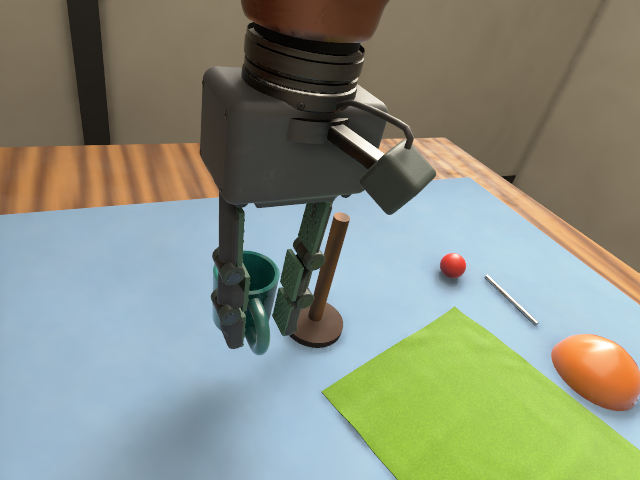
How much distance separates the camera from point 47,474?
332 mm

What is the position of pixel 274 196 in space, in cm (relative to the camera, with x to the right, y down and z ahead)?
(-2.5, -2.4, 24.7)

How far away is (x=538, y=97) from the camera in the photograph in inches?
95.56

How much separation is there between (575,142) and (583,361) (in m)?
2.31

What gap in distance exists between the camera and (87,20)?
1.28 metres

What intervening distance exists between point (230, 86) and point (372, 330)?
36.4 centimetres

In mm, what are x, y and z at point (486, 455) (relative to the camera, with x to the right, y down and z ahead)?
(157, 203, 416)

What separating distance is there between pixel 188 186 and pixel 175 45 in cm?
96.3

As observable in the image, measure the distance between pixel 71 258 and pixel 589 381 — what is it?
1.994 feet

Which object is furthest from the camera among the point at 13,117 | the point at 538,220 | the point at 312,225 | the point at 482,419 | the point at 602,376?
the point at 13,117

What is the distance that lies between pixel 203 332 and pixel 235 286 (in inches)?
7.39

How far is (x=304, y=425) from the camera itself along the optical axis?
15.95 inches

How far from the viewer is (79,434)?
36.0 cm

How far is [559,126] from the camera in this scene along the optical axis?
2.49m

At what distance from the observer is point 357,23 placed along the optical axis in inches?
8.17

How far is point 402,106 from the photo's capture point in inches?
80.21

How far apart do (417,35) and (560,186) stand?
4.278 ft

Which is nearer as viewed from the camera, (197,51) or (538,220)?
(538,220)

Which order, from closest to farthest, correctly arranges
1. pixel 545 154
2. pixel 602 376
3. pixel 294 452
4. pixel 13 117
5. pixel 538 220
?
1. pixel 294 452
2. pixel 602 376
3. pixel 538 220
4. pixel 13 117
5. pixel 545 154

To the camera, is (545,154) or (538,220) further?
(545,154)

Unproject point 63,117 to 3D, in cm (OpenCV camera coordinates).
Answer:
(-83.3, -39.8, 143.4)

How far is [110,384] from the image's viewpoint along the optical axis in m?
0.40

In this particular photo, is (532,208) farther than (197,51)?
No
